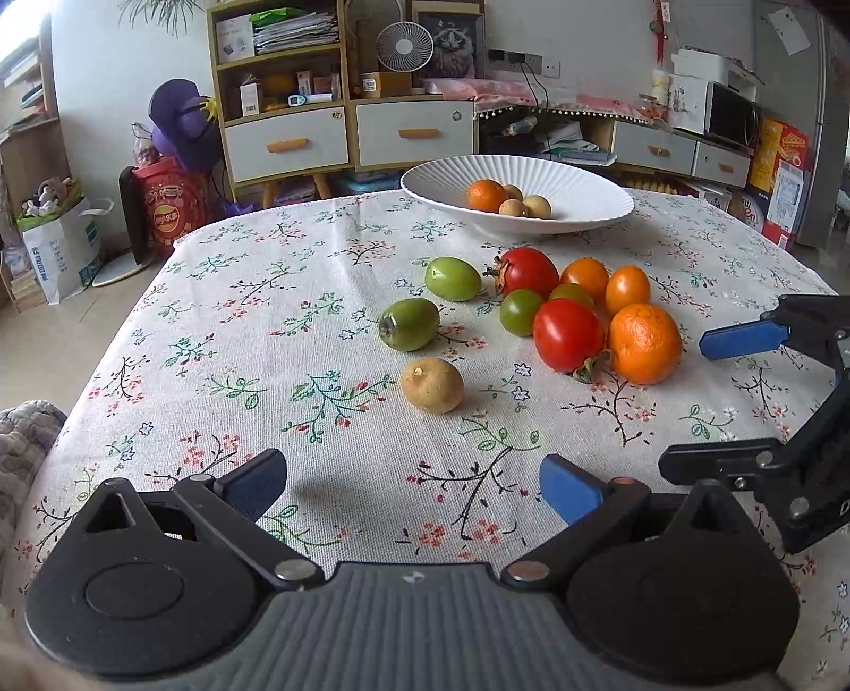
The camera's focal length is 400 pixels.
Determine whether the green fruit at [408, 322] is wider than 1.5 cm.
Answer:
yes
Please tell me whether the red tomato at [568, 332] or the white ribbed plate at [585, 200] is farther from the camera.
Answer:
white ribbed plate
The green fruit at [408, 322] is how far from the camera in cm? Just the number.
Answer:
19.4
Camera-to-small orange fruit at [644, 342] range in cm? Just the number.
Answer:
16.0
